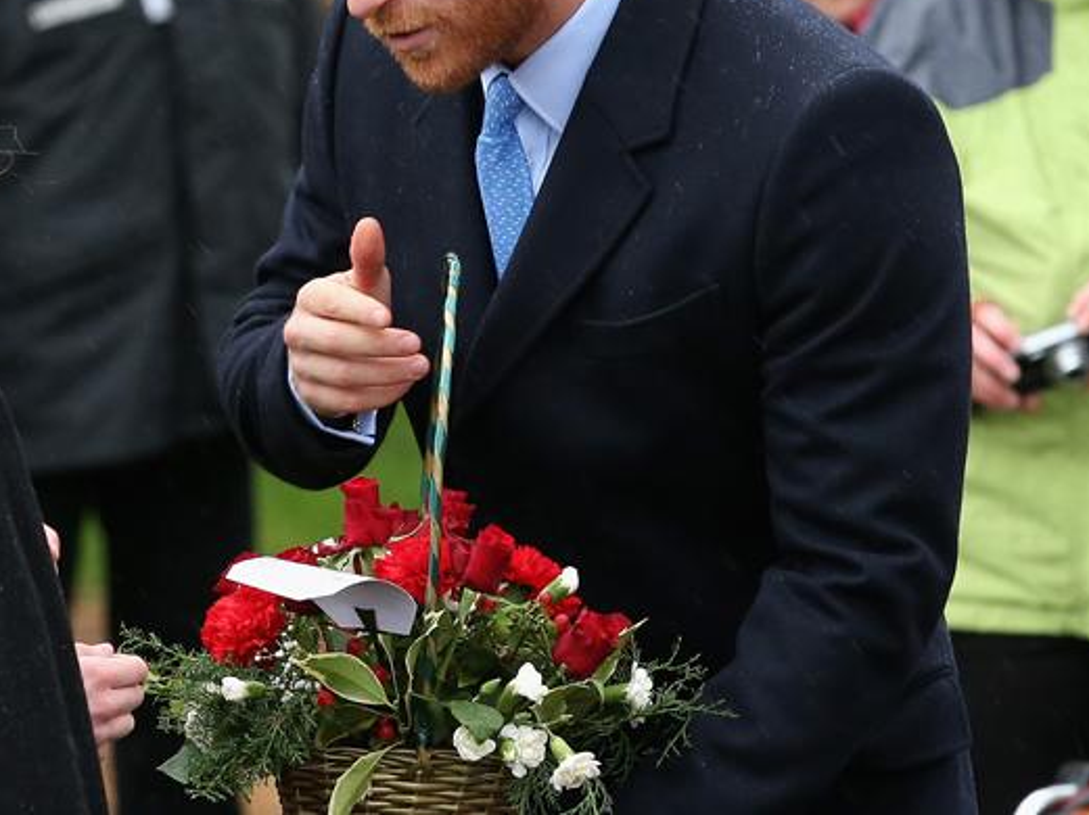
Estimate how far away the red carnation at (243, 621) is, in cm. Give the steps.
Edges: (202, 626), (285, 626)
True size ≈ 9.3 cm
Size in pixels = 285 - 202 = 83 px
Focal length ≈ 5930 px
Depth = focal length × true size / size in pixels = 5930 × 9.3 / 83 = 664.4 cm
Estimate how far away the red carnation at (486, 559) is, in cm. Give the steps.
Edges: (498, 527), (475, 591)
True size ≈ 7.4 cm
Size in pixels = √((498 - 475)² + (591 - 527)²) = 68 px
Depth = focal length × true size / size in pixels = 5930 × 7.4 / 68 = 645.3 cm
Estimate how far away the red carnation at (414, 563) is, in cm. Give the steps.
Edges: (387, 541), (458, 582)
True size ≈ 9.0 cm
Size in pixels = √((458 - 387)² + (582 - 541)²) = 82 px
Depth = focal length × true size / size in pixels = 5930 × 9.0 / 82 = 650.9 cm
